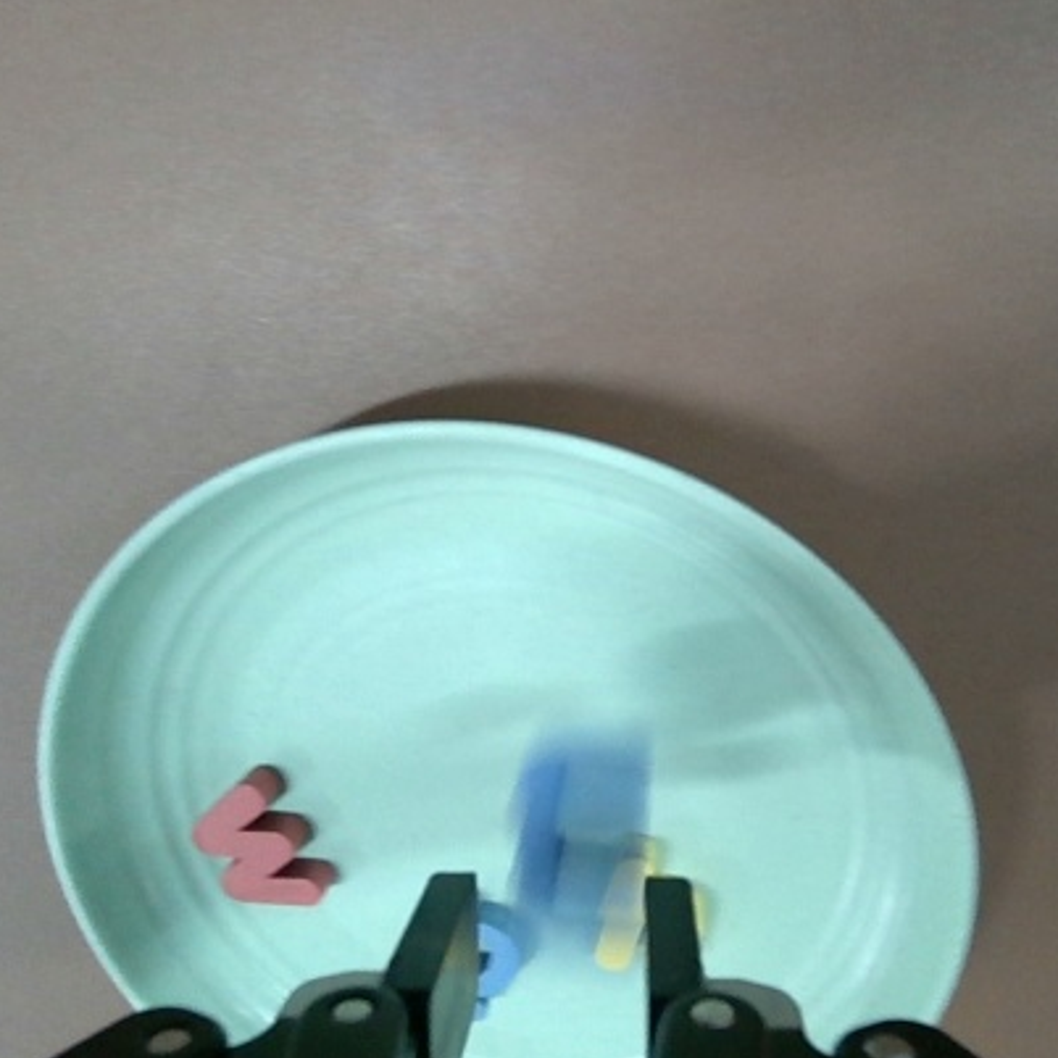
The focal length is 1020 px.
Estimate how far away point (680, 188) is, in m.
0.185
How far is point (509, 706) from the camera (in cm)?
22.5
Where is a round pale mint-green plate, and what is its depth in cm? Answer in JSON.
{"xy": [369, 609], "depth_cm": 21.9}
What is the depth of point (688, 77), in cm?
17.8
